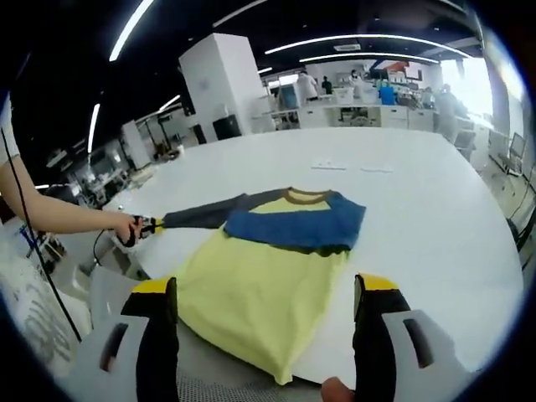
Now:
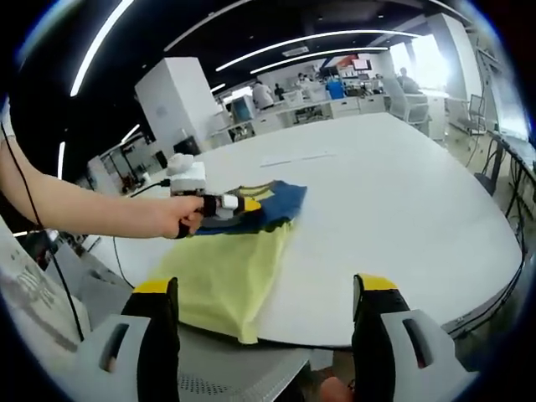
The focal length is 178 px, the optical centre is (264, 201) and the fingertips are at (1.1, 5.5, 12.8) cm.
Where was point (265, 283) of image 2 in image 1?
[312, 320]
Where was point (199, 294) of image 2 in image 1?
[232, 316]
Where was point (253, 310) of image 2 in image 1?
[296, 351]
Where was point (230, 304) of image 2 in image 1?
[270, 338]
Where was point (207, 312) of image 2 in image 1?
[240, 340]
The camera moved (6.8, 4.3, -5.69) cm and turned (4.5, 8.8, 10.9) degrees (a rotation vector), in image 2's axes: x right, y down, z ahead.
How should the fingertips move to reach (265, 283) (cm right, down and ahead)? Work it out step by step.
Same point in image 1: (312, 320)
Lens distortion: too large to triangulate
Estimated depth ≈ 25.6 cm
Right of the camera ≈ 0.1 cm
Down from the camera ≈ 12.7 cm
Offset = (right, down, depth) − fingertips = (0.1, 12.7, 25.6) − (1.1, 5.5, 12.8) = (-1.0, 7.2, 12.8) cm
Would the fingertips close on that exact spot? no
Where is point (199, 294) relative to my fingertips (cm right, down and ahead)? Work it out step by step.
Same point in image 1: (232, 316)
Lens distortion: too large to triangulate
Estimated depth ≈ 27.6 cm
Right of the camera ≈ -11.7 cm
Down from the camera ≈ 16.8 cm
Offset = (right, down, depth) − fingertips = (-11.7, 16.8, 27.6) − (1.1, 5.5, 12.8) = (-12.8, 11.3, 14.8) cm
Would the fingertips close on that exact spot? no
